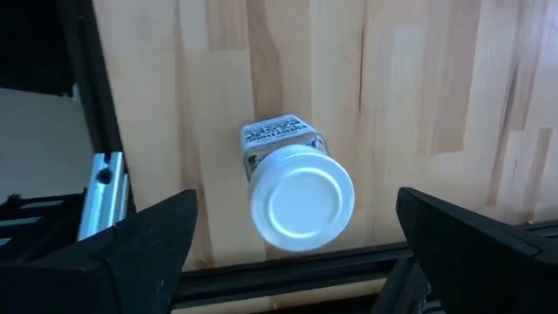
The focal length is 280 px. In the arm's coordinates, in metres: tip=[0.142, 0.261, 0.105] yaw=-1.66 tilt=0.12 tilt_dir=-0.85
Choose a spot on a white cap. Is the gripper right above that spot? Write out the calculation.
White cap: at (300, 200)
Spot straight below the gripper: (302, 198)
Error right in the image ≈ -0.001 m
Error up in the image ≈ -0.001 m
Image right, in the arm's axes = (cos(yaw), sin(yaw)) = (cos(-1.66), sin(-1.66)) = (-0.089, -0.996)
Image up, in the arm's axes = (-sin(yaw), cos(yaw)) = (0.996, -0.089)
Move = error right × image right + error up × image up = -0.001 × (-0.089, -0.996) + (-0.001) × (0.996, -0.089) = (-0.001, 0.001) m
New position = tip + move = (0.142, 0.261) + (-0.001, 0.001) = (0.141, 0.262) m
Distance to move = √((-0.001)² + 0.001²) = 0.001 m
Lined up (within 0.02 m)? 0.001 < 0.02, so yes
